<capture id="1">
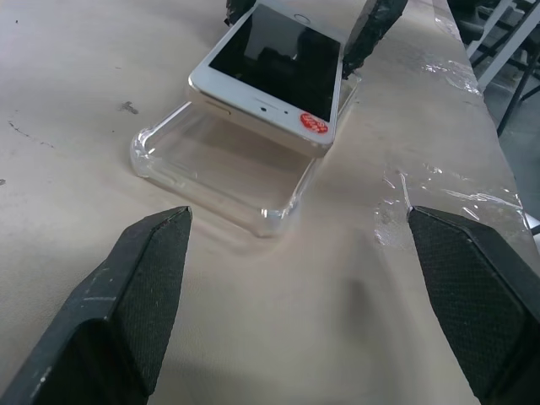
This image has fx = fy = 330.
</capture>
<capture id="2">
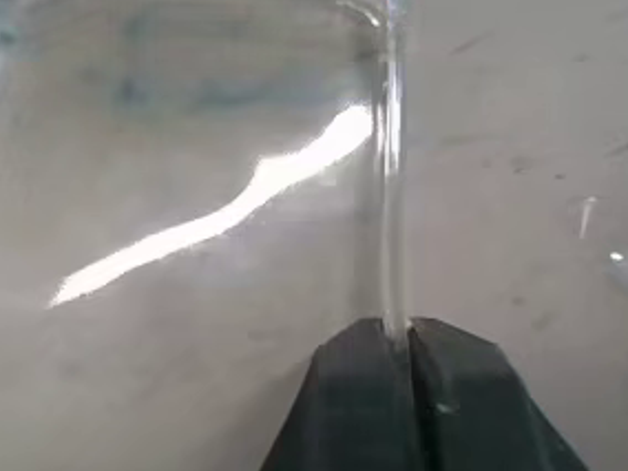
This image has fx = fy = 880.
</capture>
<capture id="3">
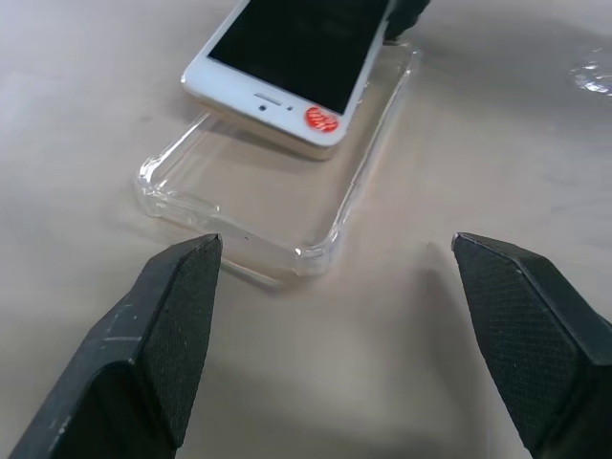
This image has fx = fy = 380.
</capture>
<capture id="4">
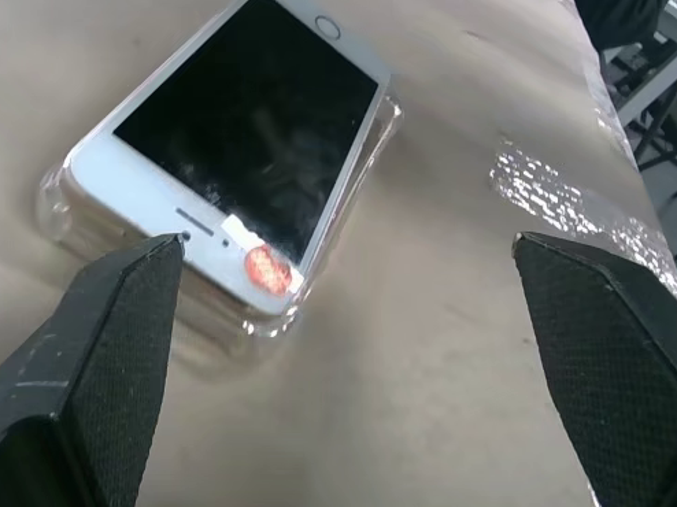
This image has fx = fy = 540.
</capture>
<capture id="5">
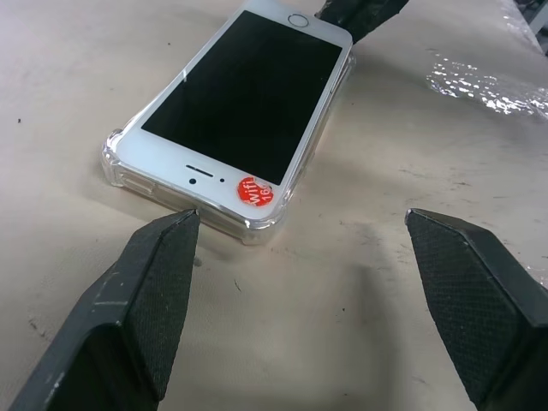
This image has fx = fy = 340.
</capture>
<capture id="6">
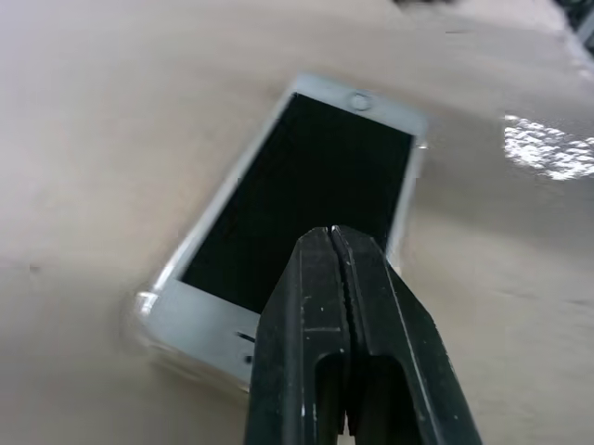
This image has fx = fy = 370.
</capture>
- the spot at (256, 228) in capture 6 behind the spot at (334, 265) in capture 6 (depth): 4 centimetres
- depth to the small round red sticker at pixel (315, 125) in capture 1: 12 centimetres
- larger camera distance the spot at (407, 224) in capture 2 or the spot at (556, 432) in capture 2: the spot at (407, 224) in capture 2
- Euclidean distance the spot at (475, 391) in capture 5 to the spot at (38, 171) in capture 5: 13 centimetres
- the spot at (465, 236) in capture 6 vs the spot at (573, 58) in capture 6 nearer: the spot at (465, 236) in capture 6
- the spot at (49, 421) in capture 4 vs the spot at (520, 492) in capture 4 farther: the spot at (520, 492) in capture 4
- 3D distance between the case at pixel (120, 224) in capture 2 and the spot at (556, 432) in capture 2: 6 centimetres
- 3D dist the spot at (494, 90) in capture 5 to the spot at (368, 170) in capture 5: 11 centimetres
